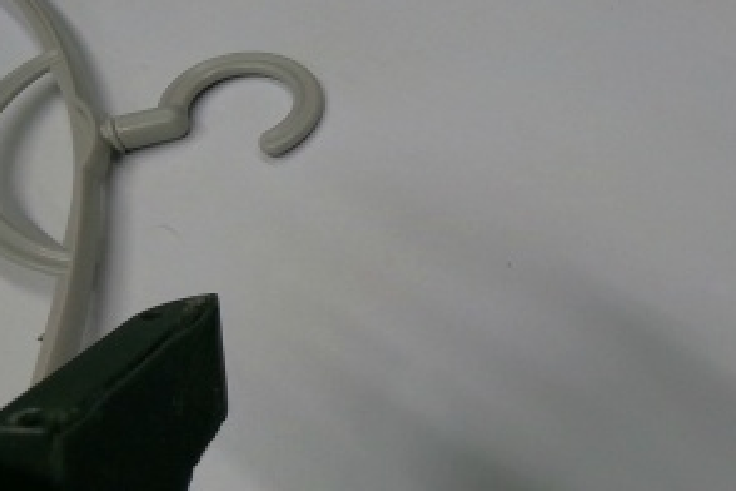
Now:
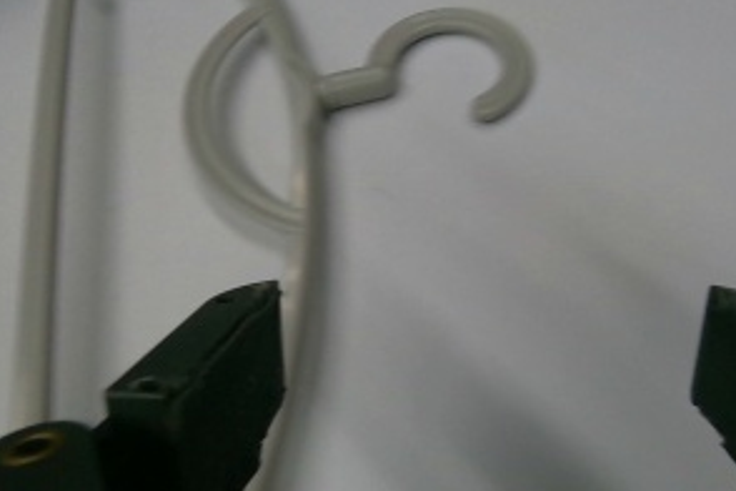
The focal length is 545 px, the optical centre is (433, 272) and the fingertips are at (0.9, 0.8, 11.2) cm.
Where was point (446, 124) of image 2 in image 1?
[238, 160]
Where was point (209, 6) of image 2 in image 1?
out of view
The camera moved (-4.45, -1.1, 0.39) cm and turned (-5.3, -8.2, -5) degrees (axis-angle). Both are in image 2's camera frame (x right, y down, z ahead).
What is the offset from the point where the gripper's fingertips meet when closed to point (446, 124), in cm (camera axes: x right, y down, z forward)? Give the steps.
In image 1: (238, 160)
Lens distortion: small
Without the rotation = (238, 160) rotated by (5.3, 8.2, 5) degrees = (331, 99)
Shift in x = 331 − 446 = -115 px
Pixels from centre = 331 − 433 = -102 px
Depth = (focal length × move right − pixels from centre × move ahead) ÷ shift = (545 × (-4.45) − (-102) × 0.39) ÷ (-115) = (-2425.25 − (-39.78)) ÷ (-115) = -2385.47 ÷ (-115) = 20.7 cm
Right of the camera = (x − centre x) × depth ÷ focal length = (446 − 433) × 20.7 ÷ 545 = 0.5 cm
Down from the camera = (y − centre y) × depth ÷ focal length = (124 − 272) × 20.7 ÷ 545 = -5.6 cm
Offset = (right, down, depth) − fingertips = (0.5, -5.6, 20.7) − (0.9, 0.8, 11.2) = (-0.4, -6.4, 9.5) cm
If I closed now, would that point be between the fingertips? no
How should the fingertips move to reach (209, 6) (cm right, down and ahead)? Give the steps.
In image 1: out of view, so can't triangulate
Depth ≈ 25.1 cm
Right of the camera ≈ -10.4 cm
Down from the camera ≈ -12.4 cm
Offset = (right, down, depth) − fingertips = (-10.4, -12.4, 25.1) − (0.9, 0.8, 11.2) = (-11.3, -13.2, 13.9) cm
If I closed now, would that point be between the fingertips? no
